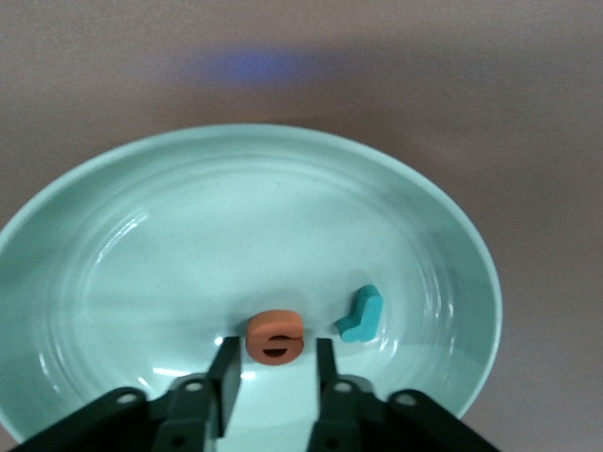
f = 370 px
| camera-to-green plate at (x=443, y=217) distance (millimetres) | 127 |
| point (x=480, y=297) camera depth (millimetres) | 143 |
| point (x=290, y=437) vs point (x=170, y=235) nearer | point (x=170, y=235) |
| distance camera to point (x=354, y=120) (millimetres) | 128 |
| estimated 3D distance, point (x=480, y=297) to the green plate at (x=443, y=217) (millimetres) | 41 |
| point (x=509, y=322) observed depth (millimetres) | 180 |
